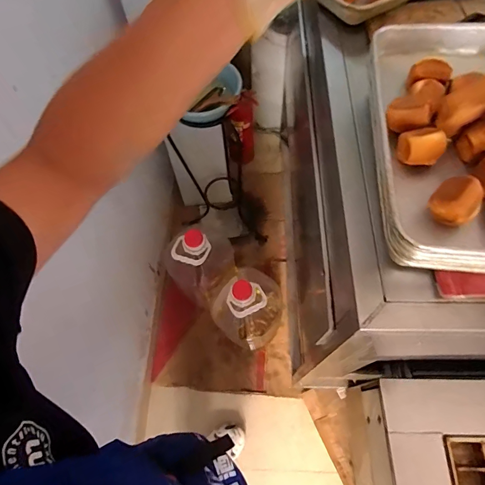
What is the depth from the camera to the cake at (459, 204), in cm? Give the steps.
Edge pixels: (428, 201), (483, 201)
Real size across the view ≈ 6.9 cm
Size in the image = 483 − 428 = 55 px
Focal length ≈ 350 px
Depth = focal length × real size ÷ size in the image = 350 × 6.9 ÷ 55 = 43.9 cm
